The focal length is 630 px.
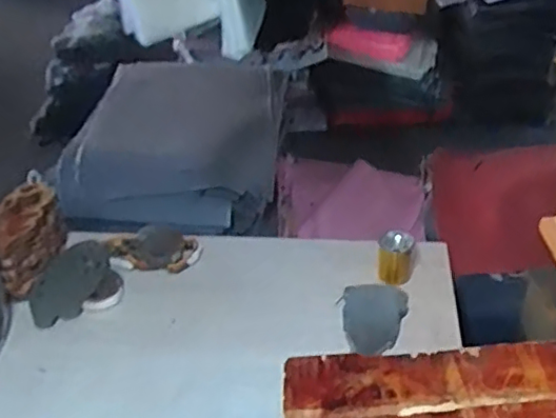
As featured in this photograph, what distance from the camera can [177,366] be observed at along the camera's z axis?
3.720 feet

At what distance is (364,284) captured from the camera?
1229 millimetres

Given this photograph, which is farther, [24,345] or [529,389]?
[24,345]

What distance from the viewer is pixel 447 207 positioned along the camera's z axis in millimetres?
2128

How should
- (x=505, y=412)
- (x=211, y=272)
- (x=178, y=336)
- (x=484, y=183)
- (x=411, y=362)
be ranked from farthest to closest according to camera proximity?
(x=484, y=183) → (x=211, y=272) → (x=178, y=336) → (x=411, y=362) → (x=505, y=412)

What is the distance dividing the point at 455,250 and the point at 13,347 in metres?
1.306

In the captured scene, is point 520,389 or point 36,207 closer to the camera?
point 520,389

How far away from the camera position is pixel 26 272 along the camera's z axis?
4.264 ft

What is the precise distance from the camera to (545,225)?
1.022 metres

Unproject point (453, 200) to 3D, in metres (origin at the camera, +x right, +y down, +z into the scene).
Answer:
(0.615, -0.031, 2.136)

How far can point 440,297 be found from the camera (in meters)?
1.218

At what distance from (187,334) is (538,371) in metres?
0.642

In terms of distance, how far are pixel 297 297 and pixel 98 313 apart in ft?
1.218

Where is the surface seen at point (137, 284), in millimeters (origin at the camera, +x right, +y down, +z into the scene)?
(-269, 154, 1305)

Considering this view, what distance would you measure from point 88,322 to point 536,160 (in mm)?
1441

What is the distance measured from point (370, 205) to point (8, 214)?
133.9cm

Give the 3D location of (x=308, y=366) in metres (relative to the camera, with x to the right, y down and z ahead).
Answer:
(0.046, 0.237, 0.931)

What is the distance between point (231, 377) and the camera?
42.85 inches

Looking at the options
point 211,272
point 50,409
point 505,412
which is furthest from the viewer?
point 211,272

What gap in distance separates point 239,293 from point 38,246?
1.288 ft

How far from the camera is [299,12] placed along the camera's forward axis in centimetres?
92.8

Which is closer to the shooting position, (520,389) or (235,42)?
(520,389)

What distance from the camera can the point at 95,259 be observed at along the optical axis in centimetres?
139.4
